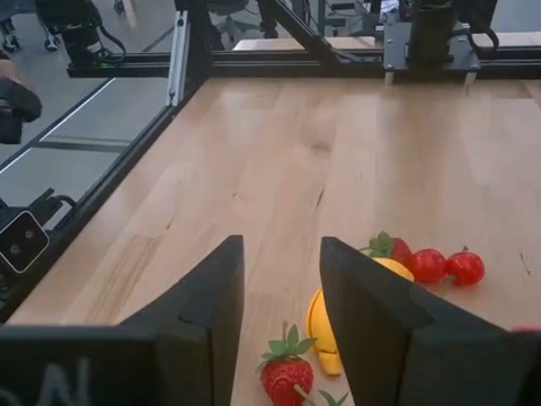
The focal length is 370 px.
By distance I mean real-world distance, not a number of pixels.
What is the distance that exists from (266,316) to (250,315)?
1.2 cm

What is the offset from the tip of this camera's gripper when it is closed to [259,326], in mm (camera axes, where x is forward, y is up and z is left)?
(165, -74, 11)

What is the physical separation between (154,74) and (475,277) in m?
0.605

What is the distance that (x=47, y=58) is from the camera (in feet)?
11.683

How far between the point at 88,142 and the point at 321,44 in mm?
2000

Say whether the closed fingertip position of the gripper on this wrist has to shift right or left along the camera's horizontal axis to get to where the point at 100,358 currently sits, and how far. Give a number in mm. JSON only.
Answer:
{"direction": "left", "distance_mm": 19}

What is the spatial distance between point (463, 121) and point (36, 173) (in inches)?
84.86

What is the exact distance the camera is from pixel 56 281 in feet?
1.048

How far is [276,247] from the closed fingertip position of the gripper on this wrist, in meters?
0.224

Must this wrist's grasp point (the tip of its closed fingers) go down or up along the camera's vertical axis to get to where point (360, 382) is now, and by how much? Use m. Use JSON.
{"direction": "down", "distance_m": 0.021}

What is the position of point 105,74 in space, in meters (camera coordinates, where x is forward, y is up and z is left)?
(0.681, 0.247, 0.319)

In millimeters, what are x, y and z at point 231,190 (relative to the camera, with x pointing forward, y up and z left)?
(401, 14, 43)

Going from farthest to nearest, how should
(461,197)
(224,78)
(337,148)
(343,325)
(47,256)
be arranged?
(224,78)
(337,148)
(461,197)
(47,256)
(343,325)

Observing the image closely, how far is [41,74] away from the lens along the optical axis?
10.586 ft

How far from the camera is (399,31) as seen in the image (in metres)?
0.616

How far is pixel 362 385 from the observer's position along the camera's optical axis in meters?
0.080

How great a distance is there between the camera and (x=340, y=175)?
0.405 metres

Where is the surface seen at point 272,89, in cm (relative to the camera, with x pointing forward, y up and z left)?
(58.8, 18.2, -0.2)

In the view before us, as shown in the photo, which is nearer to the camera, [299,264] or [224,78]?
[299,264]

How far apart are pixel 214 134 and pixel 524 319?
0.383m

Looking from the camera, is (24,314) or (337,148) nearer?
(24,314)

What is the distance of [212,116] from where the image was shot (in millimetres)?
536

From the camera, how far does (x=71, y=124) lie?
93.79 inches

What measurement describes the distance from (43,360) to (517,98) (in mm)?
598

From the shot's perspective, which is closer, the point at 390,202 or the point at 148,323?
the point at 148,323

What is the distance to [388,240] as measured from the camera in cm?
30.3

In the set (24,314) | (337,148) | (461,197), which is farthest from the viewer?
(337,148)
